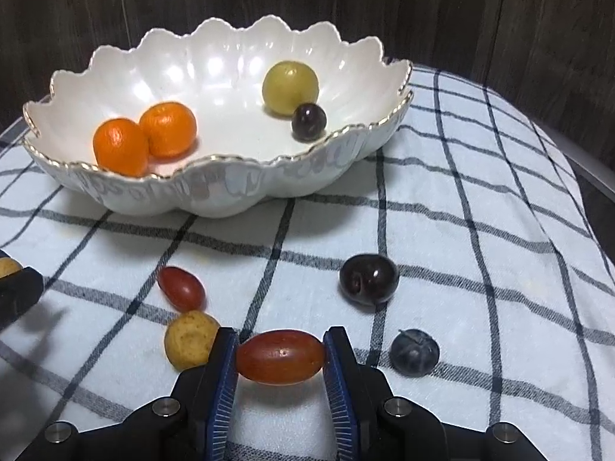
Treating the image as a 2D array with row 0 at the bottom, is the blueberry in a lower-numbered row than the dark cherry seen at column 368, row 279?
yes
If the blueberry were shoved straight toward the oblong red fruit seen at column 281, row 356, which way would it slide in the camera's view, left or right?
left
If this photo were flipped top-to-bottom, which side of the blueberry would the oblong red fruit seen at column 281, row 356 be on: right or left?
left
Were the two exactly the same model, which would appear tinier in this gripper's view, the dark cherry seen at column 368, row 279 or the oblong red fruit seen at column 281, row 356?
the dark cherry
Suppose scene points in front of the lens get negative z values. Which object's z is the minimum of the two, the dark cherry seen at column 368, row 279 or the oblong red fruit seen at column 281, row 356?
the dark cherry
